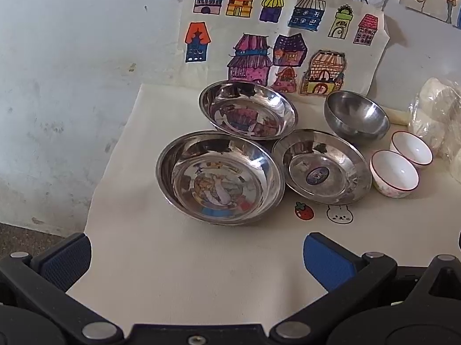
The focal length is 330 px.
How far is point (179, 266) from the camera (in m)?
0.352
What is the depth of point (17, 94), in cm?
66.4
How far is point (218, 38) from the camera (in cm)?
55.1
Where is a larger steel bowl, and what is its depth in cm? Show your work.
Location: (246, 110)
Opposite edges: (199, 100), (297, 120)
Size in the image = √((297 − 199)² + (120 − 100)²) = 100 px
Physical size ≈ 16.6 cm
Distance from the camera = focal length × physical size / size in the image = 330 × 16.6 / 100 = 54.8 cm
